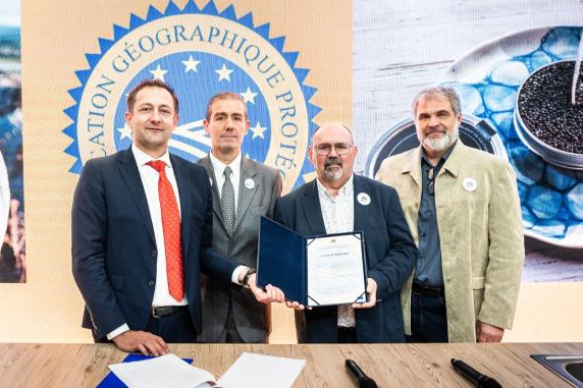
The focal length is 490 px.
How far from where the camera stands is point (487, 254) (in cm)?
257

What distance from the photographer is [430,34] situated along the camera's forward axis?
12.6 feet

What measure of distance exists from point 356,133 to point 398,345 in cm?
229

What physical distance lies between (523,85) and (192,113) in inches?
102

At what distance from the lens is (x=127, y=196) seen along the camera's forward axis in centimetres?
215

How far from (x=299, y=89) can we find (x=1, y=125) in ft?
7.63

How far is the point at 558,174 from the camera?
3846 millimetres

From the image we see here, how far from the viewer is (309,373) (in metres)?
1.53

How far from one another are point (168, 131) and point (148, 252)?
23.1 inches

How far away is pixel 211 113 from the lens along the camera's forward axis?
2883mm

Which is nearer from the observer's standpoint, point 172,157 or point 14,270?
point 172,157

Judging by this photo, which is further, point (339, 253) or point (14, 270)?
point (14, 270)

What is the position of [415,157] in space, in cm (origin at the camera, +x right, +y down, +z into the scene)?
(67, -20, 266)

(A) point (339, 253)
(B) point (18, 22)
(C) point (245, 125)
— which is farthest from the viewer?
(B) point (18, 22)

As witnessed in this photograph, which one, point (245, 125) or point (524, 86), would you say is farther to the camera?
point (524, 86)

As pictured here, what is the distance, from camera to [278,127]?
12.4 ft

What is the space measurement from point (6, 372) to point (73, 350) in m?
0.22

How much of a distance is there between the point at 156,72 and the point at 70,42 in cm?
70

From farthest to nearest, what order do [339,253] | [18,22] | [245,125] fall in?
[18,22] → [245,125] → [339,253]

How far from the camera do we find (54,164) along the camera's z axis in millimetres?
3801

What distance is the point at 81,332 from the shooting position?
389 cm

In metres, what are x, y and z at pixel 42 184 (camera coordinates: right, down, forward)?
(-1.95, -0.07, 3.81)

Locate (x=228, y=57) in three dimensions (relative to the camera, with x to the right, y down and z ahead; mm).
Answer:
(-484, -1054, 3784)
